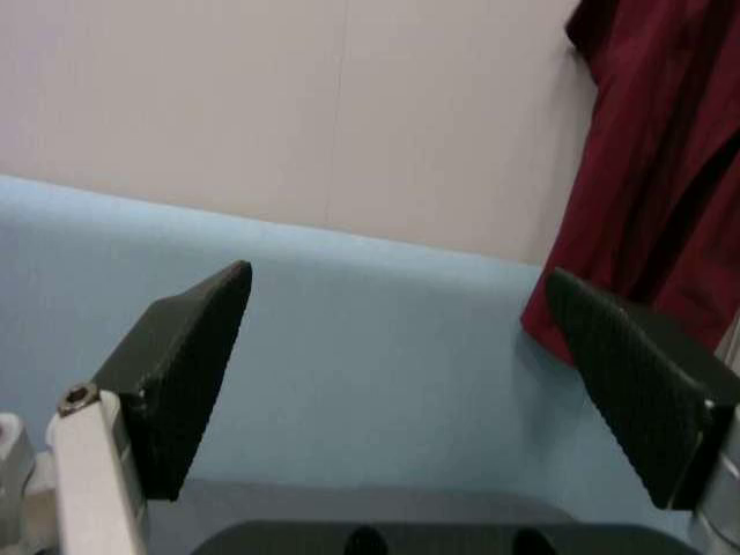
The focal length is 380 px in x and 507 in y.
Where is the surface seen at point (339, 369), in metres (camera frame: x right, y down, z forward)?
(-0.027, 0.063, 0.351)

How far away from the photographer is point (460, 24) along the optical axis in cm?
39.2

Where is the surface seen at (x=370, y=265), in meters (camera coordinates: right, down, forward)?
(0.002, -0.010, 0.339)

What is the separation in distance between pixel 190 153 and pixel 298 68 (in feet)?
0.427

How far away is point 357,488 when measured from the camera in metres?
0.380

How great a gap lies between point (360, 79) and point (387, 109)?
3.7 cm

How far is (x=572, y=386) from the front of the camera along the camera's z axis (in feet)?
1.288

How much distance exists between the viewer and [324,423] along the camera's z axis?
0.360 m

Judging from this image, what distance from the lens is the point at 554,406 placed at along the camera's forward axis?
393 millimetres

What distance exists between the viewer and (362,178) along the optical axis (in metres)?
0.410

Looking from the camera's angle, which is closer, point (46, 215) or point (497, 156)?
point (46, 215)

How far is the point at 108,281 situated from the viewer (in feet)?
1.041

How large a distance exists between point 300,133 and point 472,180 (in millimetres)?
196

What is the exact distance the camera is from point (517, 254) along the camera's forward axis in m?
0.448

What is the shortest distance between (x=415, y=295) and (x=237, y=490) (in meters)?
0.224

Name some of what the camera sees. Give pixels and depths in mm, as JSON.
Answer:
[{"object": "light blue backrest", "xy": [347, 348], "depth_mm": 348}]
